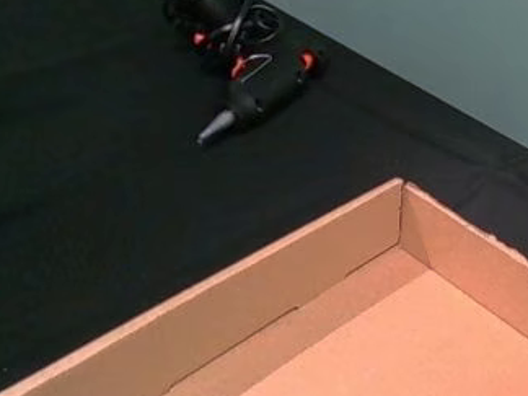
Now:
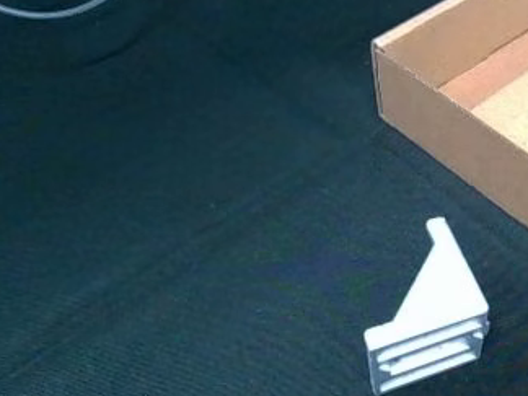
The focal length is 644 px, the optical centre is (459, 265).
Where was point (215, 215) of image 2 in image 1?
out of view
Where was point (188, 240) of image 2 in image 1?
out of view
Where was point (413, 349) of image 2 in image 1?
out of view
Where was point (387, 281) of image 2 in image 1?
out of view
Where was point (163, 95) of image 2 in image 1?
out of view
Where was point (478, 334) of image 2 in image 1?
out of view
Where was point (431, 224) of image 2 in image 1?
out of view
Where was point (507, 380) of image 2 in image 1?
out of view
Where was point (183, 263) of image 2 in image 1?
out of view
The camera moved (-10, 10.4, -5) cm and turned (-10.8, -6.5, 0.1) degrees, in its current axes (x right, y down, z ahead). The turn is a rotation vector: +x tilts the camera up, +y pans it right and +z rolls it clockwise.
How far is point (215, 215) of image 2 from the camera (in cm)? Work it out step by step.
Match in image 1: out of view, so can't triangulate
Depth by eye ≈ 25.7 cm
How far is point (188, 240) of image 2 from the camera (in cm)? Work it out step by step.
Match in image 1: out of view, so can't triangulate
Depth by eye ≈ 25.0 cm
